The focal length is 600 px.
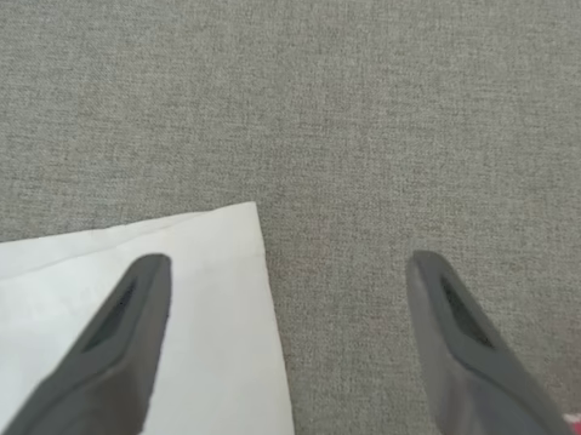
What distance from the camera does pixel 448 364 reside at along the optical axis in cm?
8.4

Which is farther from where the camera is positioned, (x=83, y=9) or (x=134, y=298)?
(x=83, y=9)

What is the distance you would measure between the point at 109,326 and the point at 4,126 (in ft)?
0.481

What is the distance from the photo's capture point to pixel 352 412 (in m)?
0.183

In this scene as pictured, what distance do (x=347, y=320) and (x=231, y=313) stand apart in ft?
0.121

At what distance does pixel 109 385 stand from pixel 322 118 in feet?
0.477

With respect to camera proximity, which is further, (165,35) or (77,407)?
(165,35)

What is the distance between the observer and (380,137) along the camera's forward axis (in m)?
0.210

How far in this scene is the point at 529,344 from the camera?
18.6cm

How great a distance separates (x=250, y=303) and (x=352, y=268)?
3.5cm

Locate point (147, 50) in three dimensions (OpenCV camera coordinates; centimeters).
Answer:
(-5.3, -6.3, 22.3)

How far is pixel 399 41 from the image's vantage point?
22.5 centimetres

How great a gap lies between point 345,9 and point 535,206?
0.340 ft

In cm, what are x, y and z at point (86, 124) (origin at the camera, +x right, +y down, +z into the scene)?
(-7.2, -3.3, 21.2)

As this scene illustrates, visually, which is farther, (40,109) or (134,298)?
(40,109)

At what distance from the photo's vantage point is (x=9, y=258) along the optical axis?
0.641 ft

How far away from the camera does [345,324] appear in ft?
0.621

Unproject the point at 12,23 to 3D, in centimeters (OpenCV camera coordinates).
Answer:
(-10.6, -7.4, 22.8)

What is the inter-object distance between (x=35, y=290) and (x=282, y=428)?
3.49 inches

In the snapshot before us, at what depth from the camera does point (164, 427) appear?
0.178 metres

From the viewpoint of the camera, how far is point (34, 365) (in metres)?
0.183
